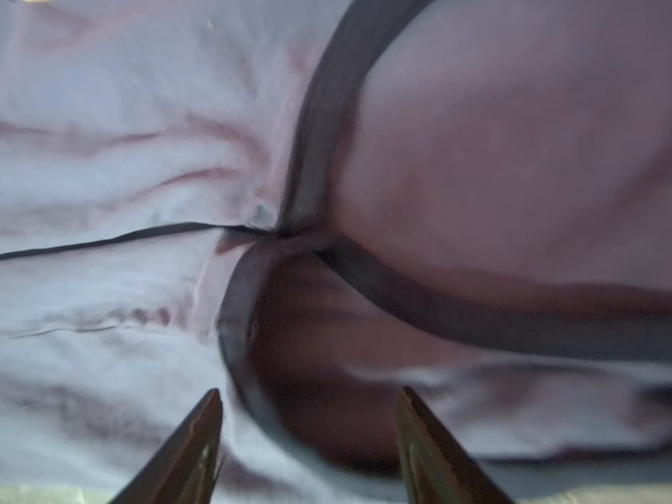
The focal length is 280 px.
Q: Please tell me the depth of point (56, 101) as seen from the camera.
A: 4.7in
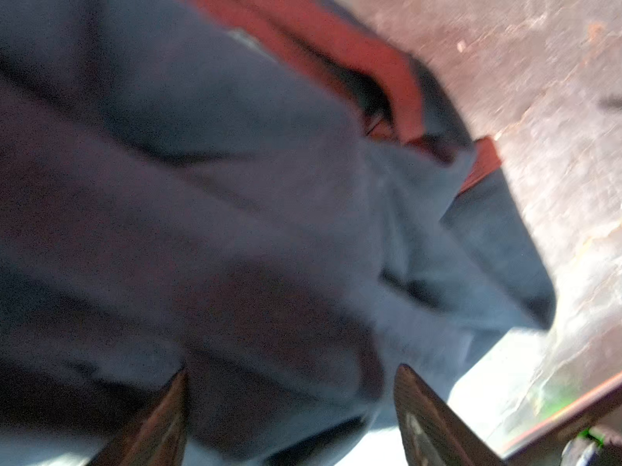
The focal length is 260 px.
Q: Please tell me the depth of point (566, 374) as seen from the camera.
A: 9.0in
